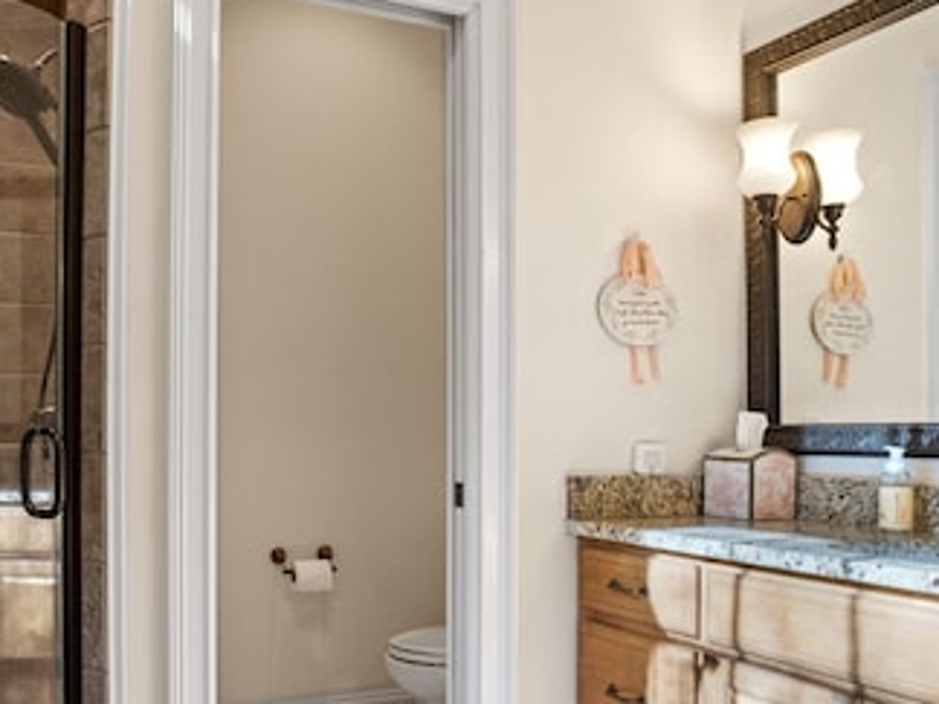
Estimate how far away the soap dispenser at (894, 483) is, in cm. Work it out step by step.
Edge pixels: (897, 445), (896, 532)
Physical size ≈ 19.2 cm
Size in the image = √((897 - 896)² + (532 - 445)²) = 87 px
Focal length ≈ 950 px
Distance = focal length × physical size / size in the image = 950 × 19.2 / 87 = 209.7 cm
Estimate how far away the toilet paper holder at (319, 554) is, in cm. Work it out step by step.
Edge pixels: (270, 562), (335, 560)
Physical size ≈ 22.3 cm
Size in the image = √((335 - 270)² + (562 - 560)²) = 65 px
Distance = focal length × physical size / size in the image = 950 × 22.3 / 65 = 325.9 cm
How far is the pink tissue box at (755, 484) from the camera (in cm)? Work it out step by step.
Edge pixels: (700, 484), (797, 484)
Physical size ≈ 24.1 cm
Size in the image = 797 - 700 = 97 px
Distance = focal length × physical size / size in the image = 950 × 24.1 / 97 = 236.0 cm
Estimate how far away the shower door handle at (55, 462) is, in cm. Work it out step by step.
Edge pixels: (41, 424), (41, 520)
Physical size ≈ 19.8 cm
Size in the image = 520 - 424 = 96 px
Distance = focal length × physical size / size in the image = 950 × 19.8 / 96 = 195.9 cm
